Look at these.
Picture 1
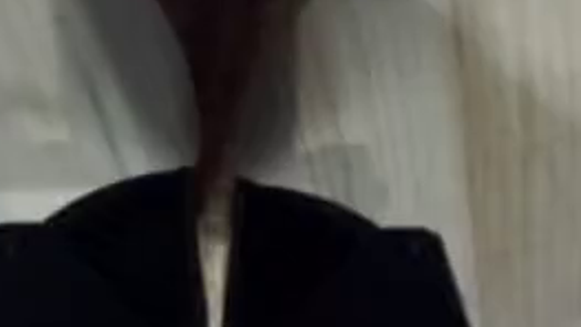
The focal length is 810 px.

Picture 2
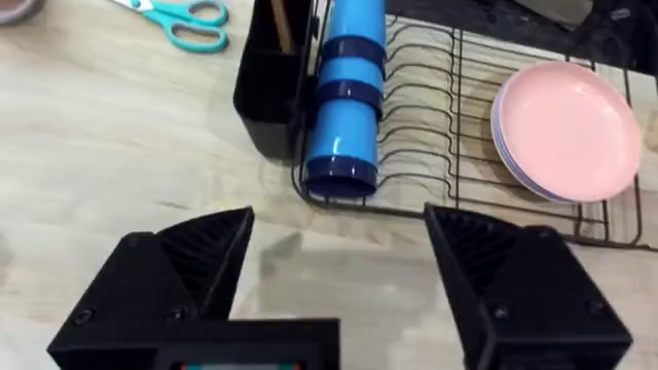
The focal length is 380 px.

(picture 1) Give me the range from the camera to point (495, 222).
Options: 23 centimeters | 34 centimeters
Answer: 23 centimeters
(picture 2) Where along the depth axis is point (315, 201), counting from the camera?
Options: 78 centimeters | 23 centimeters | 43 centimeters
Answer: 43 centimeters
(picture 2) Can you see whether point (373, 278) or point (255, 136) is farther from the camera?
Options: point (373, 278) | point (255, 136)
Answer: point (373, 278)
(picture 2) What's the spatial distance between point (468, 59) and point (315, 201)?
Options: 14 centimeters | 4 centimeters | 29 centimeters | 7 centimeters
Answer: 29 centimeters
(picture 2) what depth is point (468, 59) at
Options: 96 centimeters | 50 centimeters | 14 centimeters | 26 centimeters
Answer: 50 centimeters
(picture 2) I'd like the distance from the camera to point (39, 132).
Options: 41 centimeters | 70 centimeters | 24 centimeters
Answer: 41 centimeters
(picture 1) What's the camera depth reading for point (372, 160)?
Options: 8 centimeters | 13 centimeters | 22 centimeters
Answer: 22 centimeters
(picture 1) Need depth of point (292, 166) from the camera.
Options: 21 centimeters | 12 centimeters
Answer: 21 centimeters
